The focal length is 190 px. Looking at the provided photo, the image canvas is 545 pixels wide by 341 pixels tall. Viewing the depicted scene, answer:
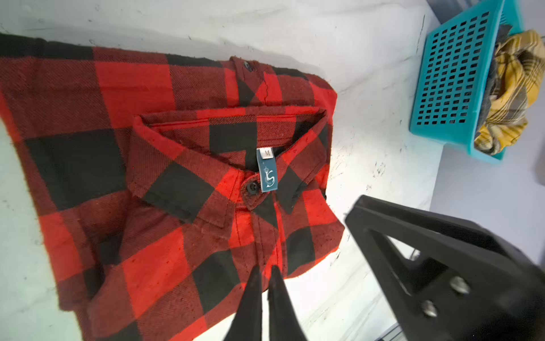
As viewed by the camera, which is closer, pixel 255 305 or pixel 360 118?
pixel 255 305

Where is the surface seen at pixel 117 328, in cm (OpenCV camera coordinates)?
(-9.8, 9.7, 12.4)

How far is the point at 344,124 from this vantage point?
29.1 cm

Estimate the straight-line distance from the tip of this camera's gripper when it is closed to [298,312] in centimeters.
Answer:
26.4

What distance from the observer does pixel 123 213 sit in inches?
5.36

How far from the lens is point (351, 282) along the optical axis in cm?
37.3

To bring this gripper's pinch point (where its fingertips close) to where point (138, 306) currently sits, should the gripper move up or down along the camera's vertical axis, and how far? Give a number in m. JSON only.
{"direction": "down", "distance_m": 0.036}

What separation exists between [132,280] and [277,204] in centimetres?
11.7

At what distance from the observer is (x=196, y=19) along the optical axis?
16.5 cm

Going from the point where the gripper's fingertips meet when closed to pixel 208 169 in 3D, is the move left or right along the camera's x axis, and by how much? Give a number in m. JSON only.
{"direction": "left", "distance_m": 0.045}

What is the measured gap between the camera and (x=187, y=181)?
13.9 centimetres

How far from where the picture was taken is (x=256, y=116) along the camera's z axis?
0.161 m

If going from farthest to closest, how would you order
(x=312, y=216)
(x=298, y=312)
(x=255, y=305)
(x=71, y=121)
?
(x=298, y=312)
(x=312, y=216)
(x=71, y=121)
(x=255, y=305)

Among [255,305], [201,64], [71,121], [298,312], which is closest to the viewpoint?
[255,305]

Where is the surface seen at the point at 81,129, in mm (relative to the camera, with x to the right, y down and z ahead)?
(-114, -22, 116)

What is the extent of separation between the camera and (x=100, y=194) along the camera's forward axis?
0.415 feet

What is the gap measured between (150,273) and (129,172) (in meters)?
0.066

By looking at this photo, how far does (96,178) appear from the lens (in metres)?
0.123

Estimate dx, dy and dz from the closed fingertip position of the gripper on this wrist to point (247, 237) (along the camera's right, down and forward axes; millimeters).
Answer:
(-18, 7, 77)

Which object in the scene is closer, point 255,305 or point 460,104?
point 255,305

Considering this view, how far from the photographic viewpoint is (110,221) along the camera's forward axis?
132 mm

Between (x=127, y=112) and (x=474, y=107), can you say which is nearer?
(x=127, y=112)

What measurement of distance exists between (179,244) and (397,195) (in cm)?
45.4

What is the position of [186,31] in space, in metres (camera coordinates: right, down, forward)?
(-0.071, -0.109, 0.162)

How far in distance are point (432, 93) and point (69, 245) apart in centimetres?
53.9

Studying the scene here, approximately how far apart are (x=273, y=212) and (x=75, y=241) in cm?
13.9

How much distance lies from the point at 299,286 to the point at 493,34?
466 millimetres
